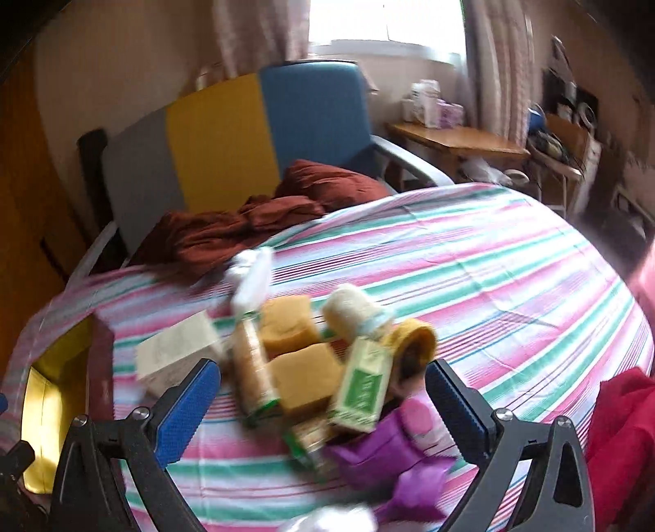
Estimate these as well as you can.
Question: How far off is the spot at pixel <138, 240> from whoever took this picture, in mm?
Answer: 836

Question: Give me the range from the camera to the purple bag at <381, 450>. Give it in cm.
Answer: 14.3

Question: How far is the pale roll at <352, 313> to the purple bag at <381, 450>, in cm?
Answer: 13.2

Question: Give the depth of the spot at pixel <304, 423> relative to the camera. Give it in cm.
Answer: 18.8

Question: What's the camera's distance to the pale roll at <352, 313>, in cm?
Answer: 24.3

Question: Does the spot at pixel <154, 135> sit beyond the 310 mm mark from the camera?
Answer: Yes.

